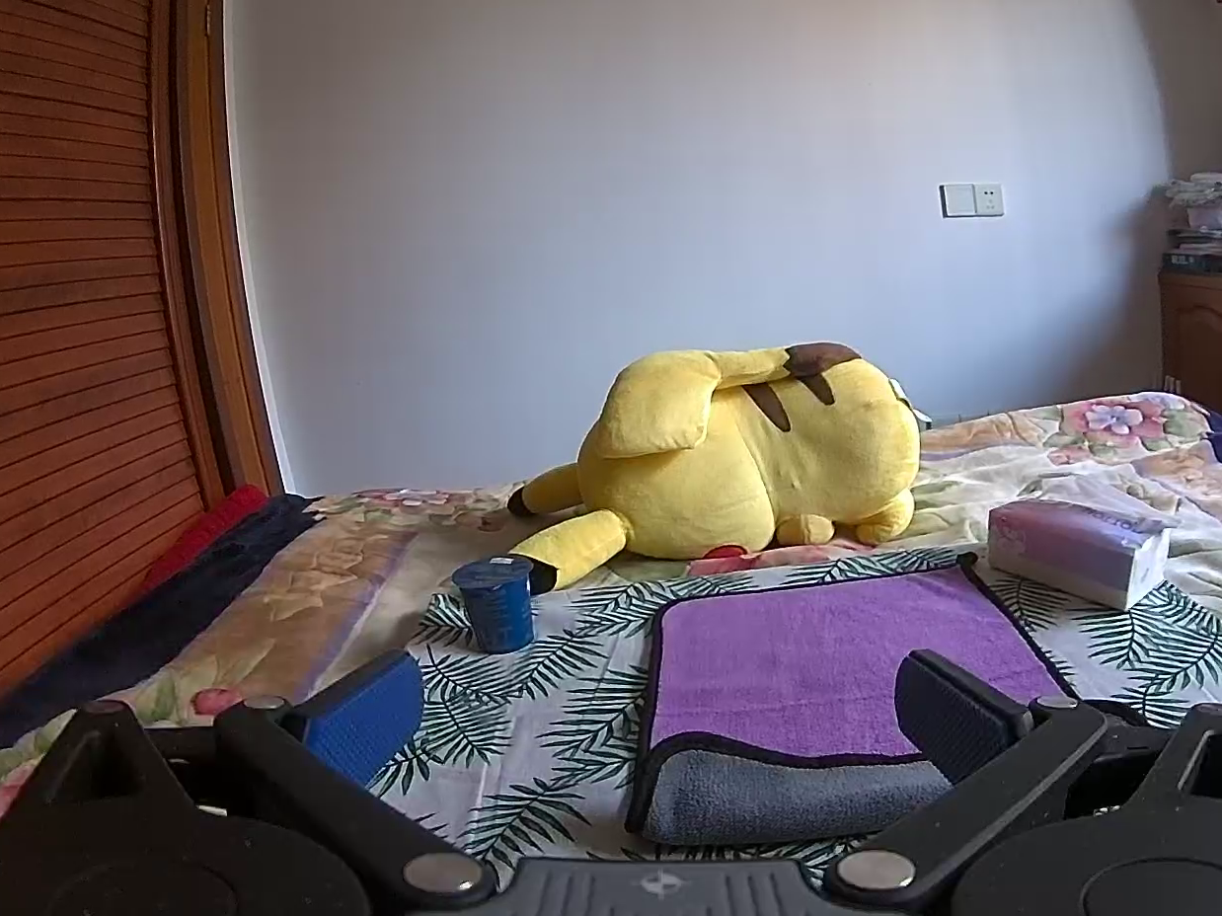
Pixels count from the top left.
| the small blue cup at pixel (496, 588) width (real) | 5.4 centimetres |
| the small blue cup at pixel (496, 588) length | 7.9 centimetres |
| dist the small blue cup at pixel (496, 588) to the yellow plush toy at pixel (704, 450) | 28.7 centimetres |
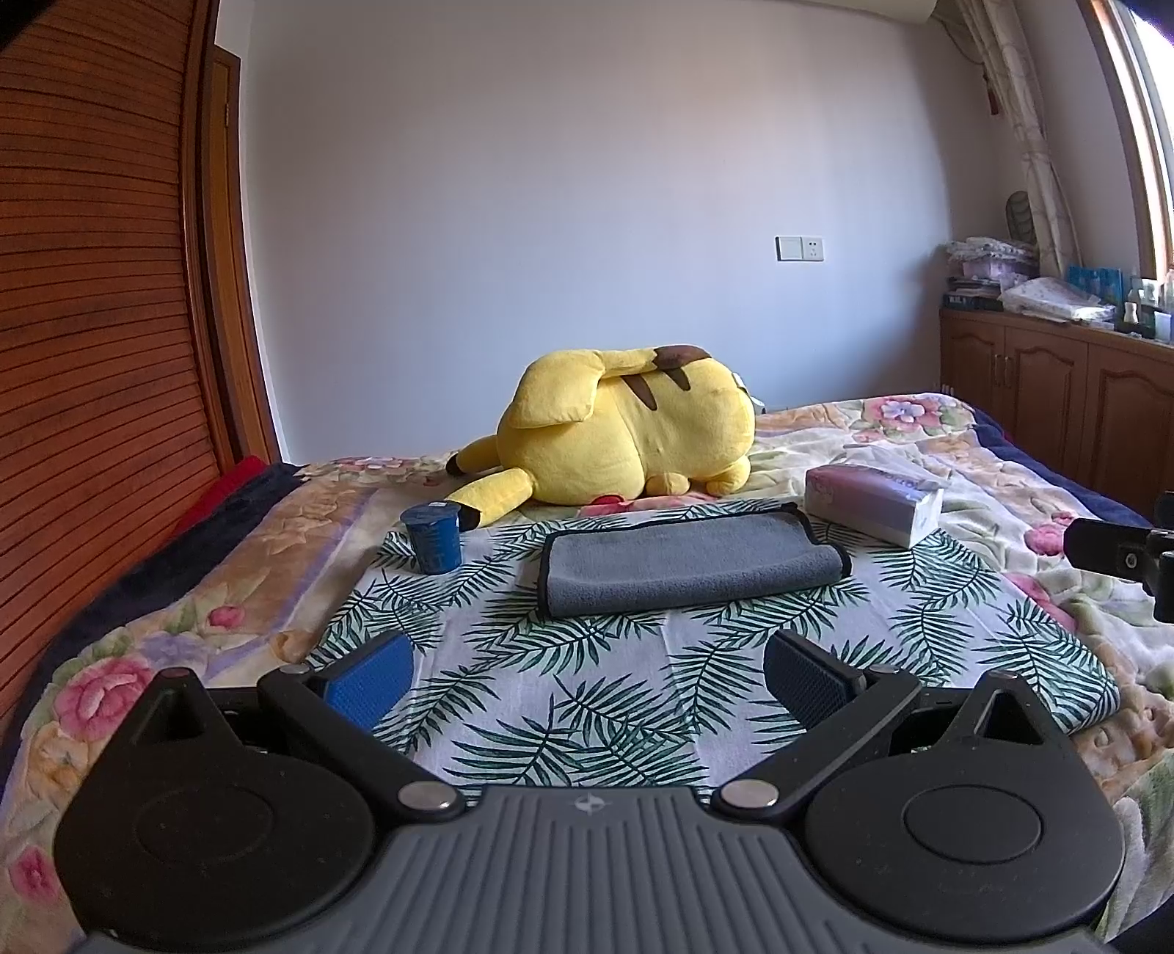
| the blue cup at pixel (434, 525) width (real) | 5.5 centimetres |
| dist the yellow plush toy at pixel (593, 425) to the flowered blanket at pixel (263, 607) | 48.7 centimetres |
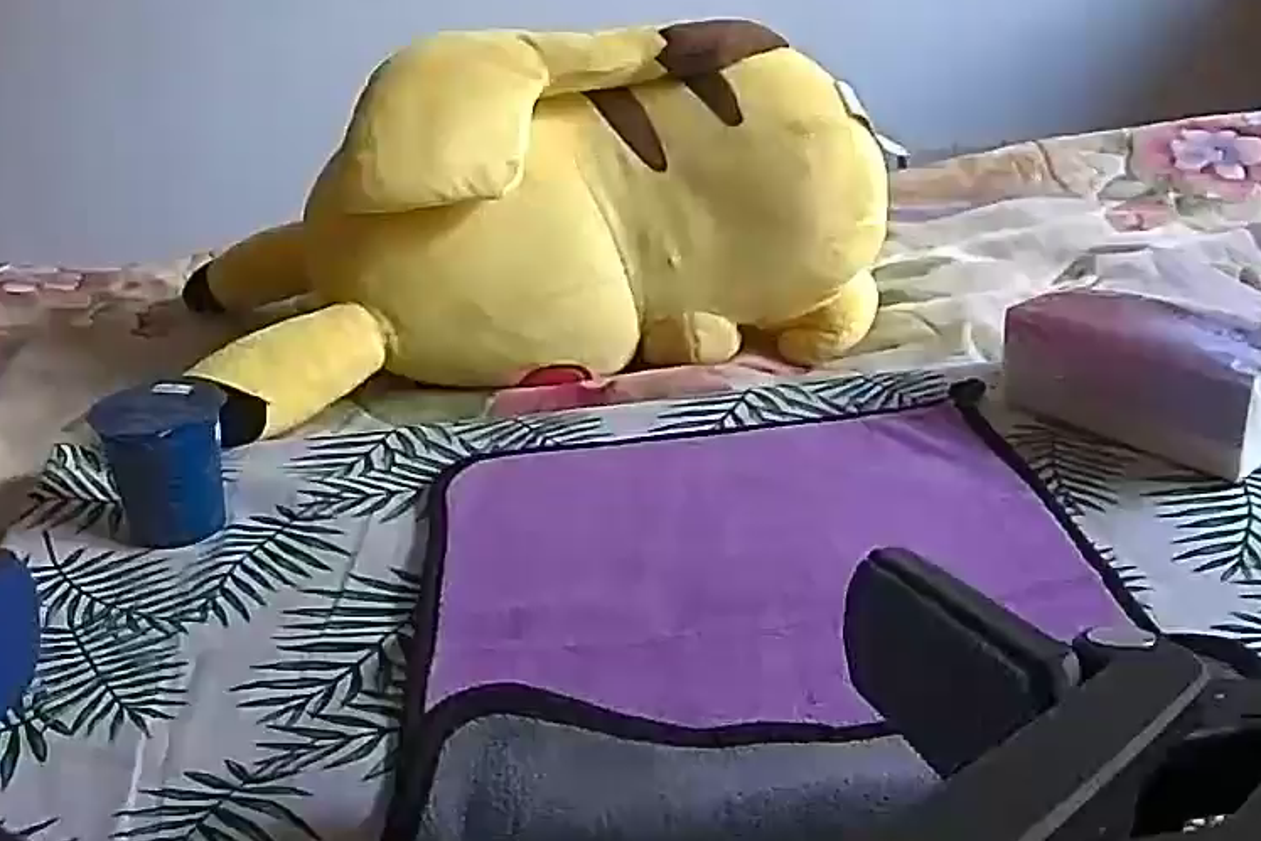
| dist the small blue cup at pixel (162, 437) to the yellow plush toy at pixel (526, 201) | 29.0 centimetres |
